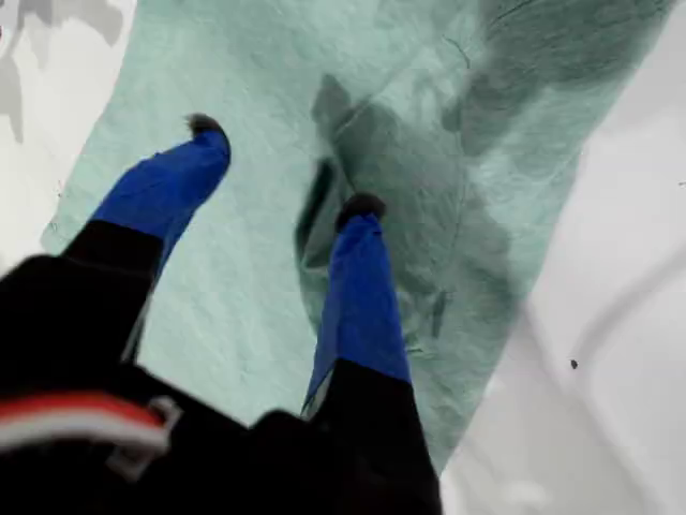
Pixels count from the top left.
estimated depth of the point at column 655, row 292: 0.18 m
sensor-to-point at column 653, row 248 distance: 0.17 m
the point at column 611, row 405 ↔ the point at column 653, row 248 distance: 0.06 m
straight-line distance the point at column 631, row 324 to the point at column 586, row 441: 0.05 m
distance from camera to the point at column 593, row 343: 0.20 m
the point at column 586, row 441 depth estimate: 0.21 m
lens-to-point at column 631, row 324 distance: 0.19 m
